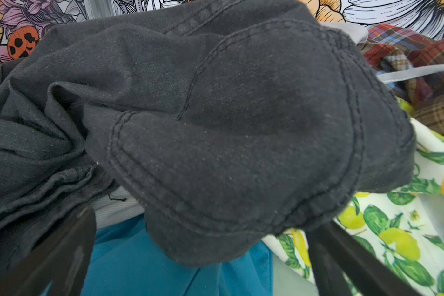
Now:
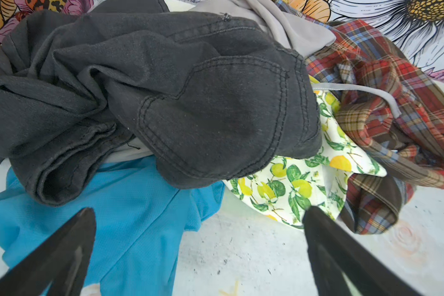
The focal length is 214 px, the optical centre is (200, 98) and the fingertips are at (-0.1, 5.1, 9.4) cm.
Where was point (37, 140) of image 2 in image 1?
out of view
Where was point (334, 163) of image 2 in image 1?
out of view
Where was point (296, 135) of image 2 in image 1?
[388, 132]
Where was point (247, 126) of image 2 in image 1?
[299, 117]
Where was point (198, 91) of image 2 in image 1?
[205, 94]
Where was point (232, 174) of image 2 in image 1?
[283, 214]
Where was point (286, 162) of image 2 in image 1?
[359, 203]
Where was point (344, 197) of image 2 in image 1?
out of view
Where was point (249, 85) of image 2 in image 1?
[284, 53]
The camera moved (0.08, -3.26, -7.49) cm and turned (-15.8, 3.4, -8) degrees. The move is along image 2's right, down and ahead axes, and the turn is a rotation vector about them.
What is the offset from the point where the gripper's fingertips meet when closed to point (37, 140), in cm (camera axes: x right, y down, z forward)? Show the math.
Match in image 1: out of view, so can't triangulate
Depth: about 21.9 cm
Right of the camera: about -16.7 cm
Down from the camera: about 4.1 cm
From the fingertips = (right, down, depth) - fingertips = (-16.7, 4.1, 21.9) - (-0.1, 5.1, 9.4) = (-16.6, -1.0, 12.5) cm
Between the fingers? no
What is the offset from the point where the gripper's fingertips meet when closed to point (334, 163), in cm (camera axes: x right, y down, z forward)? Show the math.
Match in image 1: out of view, so can't triangulate
Depth: about 24.5 cm
Right of the camera: about 15.3 cm
Down from the camera: about 6.9 cm
From the fingertips = (right, down, depth) - fingertips = (15.3, 6.9, 24.5) - (-0.1, 5.1, 9.4) = (15.4, 1.8, 15.1) cm
Between the fingers? no
